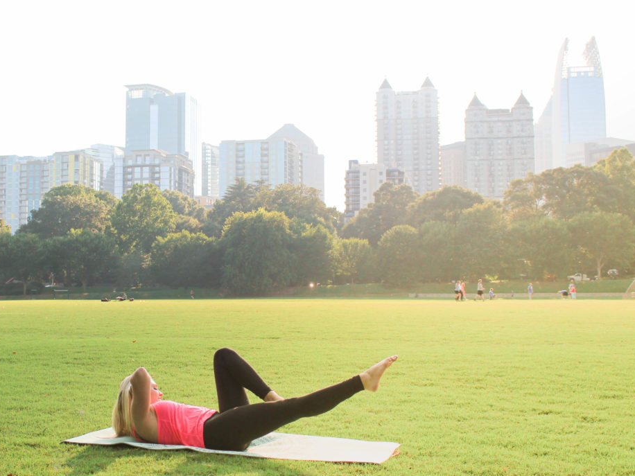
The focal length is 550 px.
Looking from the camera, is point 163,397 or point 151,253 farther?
point 151,253

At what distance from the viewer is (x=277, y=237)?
208 feet

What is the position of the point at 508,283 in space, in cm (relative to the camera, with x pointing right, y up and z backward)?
(2063, -495, -5968)

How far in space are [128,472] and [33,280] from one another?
247 ft

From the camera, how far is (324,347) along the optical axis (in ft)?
38.7

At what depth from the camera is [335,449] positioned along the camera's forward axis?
16.1 feet

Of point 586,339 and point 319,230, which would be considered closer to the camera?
point 586,339

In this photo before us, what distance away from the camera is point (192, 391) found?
7438mm

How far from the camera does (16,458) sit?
4736 mm

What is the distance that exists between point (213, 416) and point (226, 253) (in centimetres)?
5907

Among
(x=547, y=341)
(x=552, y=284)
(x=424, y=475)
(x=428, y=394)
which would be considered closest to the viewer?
(x=424, y=475)

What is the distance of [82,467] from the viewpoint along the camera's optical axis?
449 cm

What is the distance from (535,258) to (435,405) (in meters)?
56.7

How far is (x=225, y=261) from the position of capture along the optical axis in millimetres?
63382

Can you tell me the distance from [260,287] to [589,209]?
39.5m

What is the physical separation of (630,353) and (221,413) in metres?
8.73

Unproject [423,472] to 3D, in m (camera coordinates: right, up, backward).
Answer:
(0.83, -1.84, -4.32)

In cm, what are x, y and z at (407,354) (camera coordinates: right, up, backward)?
(177, -228, -1077)

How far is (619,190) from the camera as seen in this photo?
64.3 meters

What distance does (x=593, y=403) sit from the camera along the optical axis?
659cm

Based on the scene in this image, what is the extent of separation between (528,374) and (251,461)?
5.37 metres

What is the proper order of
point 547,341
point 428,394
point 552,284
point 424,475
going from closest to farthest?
1. point 424,475
2. point 428,394
3. point 547,341
4. point 552,284

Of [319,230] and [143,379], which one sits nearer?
[143,379]
